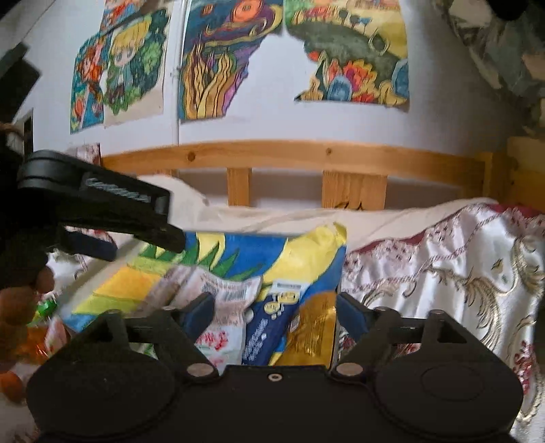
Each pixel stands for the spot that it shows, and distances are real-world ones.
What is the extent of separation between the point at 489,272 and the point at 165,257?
44.7cm

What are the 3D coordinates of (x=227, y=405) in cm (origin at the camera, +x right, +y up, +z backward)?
(-1.0, -3.6, -4.4)

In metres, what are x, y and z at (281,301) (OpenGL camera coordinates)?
(0.006, -0.070, -0.266)

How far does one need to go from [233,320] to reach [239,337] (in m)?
0.025

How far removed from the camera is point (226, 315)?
252 millimetres

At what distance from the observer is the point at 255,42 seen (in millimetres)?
448

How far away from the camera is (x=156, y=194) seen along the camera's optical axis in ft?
0.374

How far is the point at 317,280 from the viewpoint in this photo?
0.296 m

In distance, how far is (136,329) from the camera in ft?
0.244

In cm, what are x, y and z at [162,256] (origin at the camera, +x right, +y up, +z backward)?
(-19.1, -3.5, -40.1)

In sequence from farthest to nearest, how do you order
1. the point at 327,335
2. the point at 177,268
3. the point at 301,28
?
the point at 301,28
the point at 177,268
the point at 327,335

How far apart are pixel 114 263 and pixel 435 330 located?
1.445 feet

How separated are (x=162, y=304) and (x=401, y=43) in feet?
2.030

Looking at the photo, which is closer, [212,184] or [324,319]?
[324,319]

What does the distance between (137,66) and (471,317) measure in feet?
2.859

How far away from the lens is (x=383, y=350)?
0.064 meters

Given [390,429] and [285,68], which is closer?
[390,429]

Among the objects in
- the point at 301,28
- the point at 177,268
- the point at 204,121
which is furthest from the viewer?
the point at 204,121

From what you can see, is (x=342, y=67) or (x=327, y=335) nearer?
(x=327, y=335)

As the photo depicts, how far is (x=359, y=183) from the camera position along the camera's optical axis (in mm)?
436

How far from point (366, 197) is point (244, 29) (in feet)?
1.536

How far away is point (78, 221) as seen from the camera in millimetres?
105

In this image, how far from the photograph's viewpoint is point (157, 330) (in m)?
0.074
